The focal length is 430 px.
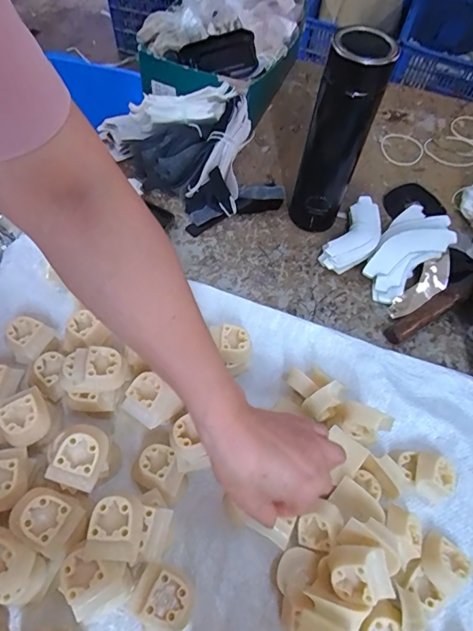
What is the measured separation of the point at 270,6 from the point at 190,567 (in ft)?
2.319

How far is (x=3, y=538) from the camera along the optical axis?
0.311 meters

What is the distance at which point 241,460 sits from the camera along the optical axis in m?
0.293

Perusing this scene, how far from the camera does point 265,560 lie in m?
0.367

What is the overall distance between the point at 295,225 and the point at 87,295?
0.352m

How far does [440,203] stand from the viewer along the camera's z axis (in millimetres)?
609

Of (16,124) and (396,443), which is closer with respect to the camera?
(16,124)

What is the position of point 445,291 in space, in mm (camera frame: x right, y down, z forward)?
(247, -28, 503)

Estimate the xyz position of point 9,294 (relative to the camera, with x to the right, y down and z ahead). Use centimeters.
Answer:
(-25.8, -2.4, 48.3)

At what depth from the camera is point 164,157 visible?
0.534m

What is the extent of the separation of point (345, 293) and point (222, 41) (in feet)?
1.203

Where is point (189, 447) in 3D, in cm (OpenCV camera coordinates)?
(-4.0, 11.1, 35.8)

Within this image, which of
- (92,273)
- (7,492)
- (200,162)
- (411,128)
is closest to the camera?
(92,273)

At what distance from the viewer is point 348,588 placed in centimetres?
32.0

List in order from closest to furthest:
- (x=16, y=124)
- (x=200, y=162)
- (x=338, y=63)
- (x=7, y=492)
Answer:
(x=16, y=124) < (x=7, y=492) < (x=338, y=63) < (x=200, y=162)

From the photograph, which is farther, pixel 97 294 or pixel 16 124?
pixel 97 294

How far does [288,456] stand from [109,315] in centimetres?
16.0

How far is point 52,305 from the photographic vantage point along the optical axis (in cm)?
48.4

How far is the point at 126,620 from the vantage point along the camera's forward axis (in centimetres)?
34.2

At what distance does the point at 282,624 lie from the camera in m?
0.345

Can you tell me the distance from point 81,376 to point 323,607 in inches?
10.23

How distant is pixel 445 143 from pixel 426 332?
1.236 feet

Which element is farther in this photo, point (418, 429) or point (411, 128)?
point (411, 128)
